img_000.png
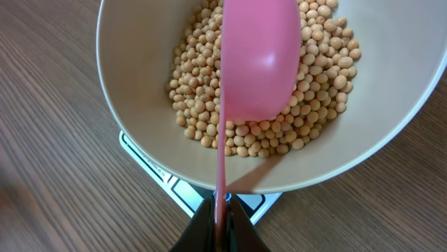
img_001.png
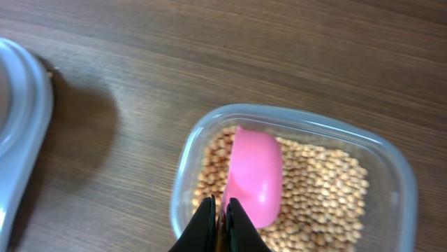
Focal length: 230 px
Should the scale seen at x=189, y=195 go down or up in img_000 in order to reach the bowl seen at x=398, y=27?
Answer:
Up.
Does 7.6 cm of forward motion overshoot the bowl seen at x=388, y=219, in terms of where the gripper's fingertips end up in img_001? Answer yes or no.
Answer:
Yes.
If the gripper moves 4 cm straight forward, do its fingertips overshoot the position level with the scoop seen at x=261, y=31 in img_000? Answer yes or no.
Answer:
Yes.
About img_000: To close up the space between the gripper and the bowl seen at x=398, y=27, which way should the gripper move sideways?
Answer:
Right.
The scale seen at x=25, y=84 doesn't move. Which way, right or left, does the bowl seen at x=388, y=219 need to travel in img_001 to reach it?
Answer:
Left.
